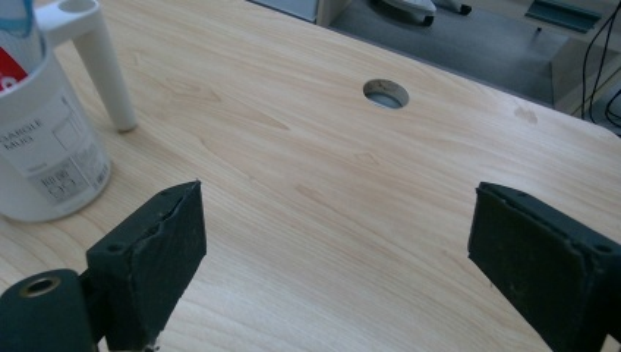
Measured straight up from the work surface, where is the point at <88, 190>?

1.6 cm

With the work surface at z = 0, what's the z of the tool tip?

10.7 cm

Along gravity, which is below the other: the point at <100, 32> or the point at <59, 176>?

The point at <59, 176>

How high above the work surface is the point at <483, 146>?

0.0 cm

